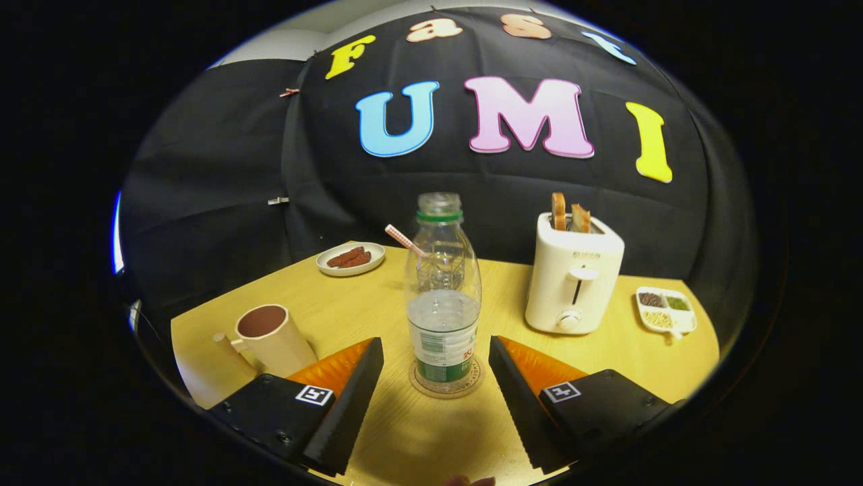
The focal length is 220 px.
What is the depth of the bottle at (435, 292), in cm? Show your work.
Actual size ~ 5.5 cm
Edge pixels: (405, 292), (481, 292)
Size in the image = 481 - 405 = 76 px
Depth = focal length * actual size / size in the image = 220 * 5.5 / 76 = 15.9 cm
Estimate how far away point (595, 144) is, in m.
0.41
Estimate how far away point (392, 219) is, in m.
0.77
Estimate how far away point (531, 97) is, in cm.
42.4
